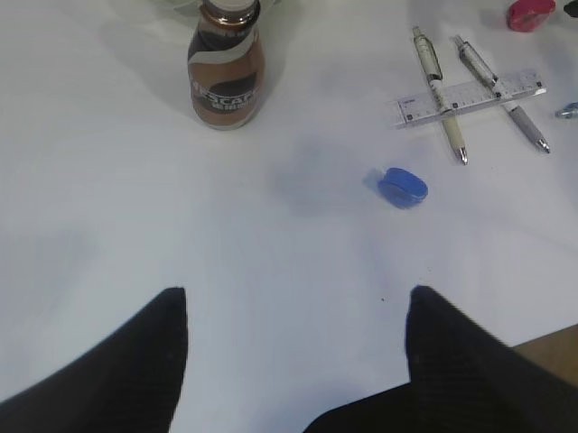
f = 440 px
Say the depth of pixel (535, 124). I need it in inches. 17.9
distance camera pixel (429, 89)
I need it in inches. 17.5
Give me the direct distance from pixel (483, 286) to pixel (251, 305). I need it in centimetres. 20.9
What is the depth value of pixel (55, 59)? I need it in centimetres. 39.2
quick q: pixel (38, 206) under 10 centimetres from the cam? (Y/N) N
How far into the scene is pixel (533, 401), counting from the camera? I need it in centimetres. 6.9
